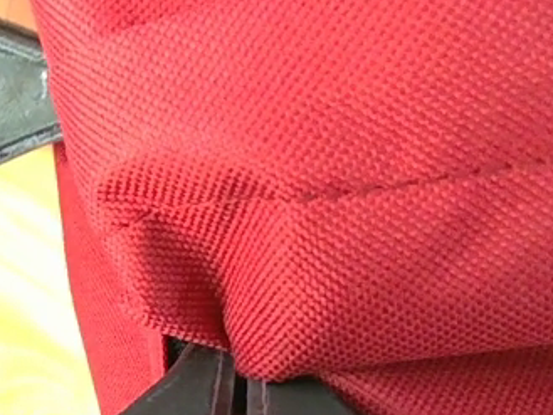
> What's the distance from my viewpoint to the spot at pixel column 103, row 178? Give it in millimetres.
about 95 millimetres
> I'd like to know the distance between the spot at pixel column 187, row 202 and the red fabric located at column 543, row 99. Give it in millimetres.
about 45 millimetres
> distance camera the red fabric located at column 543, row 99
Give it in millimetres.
about 88 millimetres
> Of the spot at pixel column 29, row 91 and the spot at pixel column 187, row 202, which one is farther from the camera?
the spot at pixel column 29, row 91
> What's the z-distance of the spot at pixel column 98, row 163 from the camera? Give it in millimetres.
about 96 millimetres
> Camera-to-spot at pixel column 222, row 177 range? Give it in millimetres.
about 91 millimetres
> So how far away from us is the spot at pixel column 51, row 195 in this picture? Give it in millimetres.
about 283 millimetres
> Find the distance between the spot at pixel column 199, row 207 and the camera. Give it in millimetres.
about 93 millimetres
